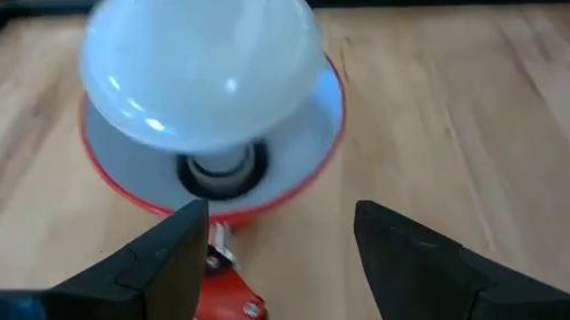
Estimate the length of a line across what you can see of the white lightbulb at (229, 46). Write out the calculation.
Physical size ≈ 9.4 cm
Edges: (88, 93), (314, 18)
Apparent size = √((314 − 88)² + (93 − 18)²) = 238 px
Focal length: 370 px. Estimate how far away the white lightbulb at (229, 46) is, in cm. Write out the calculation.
Depth = focal length × physical size / apparent size = 370 × 9.4 / 238 = 14.6 cm
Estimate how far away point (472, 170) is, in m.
0.289
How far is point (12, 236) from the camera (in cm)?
28.5
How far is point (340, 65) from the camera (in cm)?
38.2
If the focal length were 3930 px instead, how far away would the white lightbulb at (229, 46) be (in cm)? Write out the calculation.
Depth = focal length × physical size / apparent size = 3930 × 9.4 / 238 = 155.2 cm
